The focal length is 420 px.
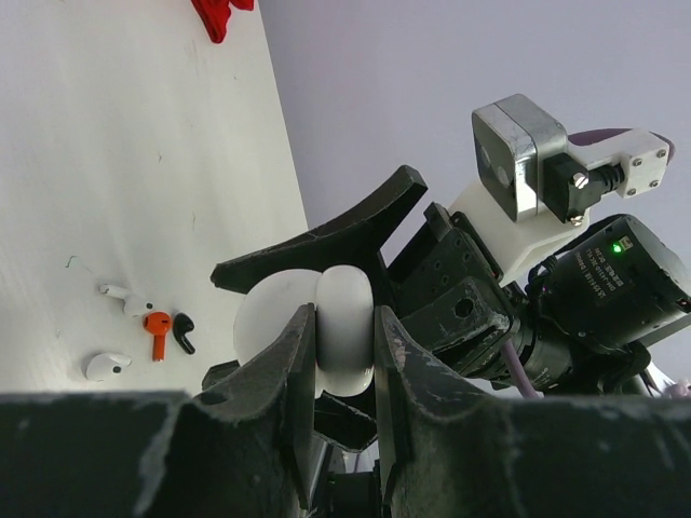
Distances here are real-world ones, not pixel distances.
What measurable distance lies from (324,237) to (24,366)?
0.15 m

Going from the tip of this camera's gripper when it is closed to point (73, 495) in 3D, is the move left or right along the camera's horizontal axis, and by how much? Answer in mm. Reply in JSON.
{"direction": "left", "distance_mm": 18}

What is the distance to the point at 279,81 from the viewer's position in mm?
719

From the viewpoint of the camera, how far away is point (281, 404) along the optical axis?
7.0cm

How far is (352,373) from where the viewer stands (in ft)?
0.45

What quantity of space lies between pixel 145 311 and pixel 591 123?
2.339 feet

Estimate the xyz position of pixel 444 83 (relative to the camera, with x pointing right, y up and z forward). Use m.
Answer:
(0.152, 0.288, 0.692)

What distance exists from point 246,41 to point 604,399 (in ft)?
2.06

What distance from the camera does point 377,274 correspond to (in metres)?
0.23

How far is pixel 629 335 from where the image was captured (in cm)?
20.8

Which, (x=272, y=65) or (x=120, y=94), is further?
(x=272, y=65)

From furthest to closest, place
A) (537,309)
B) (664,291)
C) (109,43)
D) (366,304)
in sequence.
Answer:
1. (109,43)
2. (537,309)
3. (664,291)
4. (366,304)

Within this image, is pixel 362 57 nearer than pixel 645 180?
No

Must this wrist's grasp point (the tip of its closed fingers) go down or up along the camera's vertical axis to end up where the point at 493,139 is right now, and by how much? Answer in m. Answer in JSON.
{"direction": "up", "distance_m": 0.068}

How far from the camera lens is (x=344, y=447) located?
0.20 m

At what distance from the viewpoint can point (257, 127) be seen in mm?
549

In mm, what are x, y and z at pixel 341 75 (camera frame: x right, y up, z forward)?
(-18, 308, 707)

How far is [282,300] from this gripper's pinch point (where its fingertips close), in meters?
0.02

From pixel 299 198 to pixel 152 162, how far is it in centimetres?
39.9

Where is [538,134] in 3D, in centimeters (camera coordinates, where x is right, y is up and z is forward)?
(7.1, 4.7, 16.0)

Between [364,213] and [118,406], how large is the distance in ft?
0.64

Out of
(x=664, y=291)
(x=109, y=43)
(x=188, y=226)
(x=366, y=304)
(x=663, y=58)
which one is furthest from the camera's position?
(x=663, y=58)

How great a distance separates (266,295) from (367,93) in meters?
0.63

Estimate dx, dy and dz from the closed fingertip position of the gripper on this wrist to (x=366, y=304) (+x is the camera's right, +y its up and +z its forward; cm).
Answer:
(0.7, 0.4, -1.1)

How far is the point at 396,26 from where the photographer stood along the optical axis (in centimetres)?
67.8

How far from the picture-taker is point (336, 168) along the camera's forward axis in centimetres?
74.7

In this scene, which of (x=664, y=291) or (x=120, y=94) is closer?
(x=664, y=291)
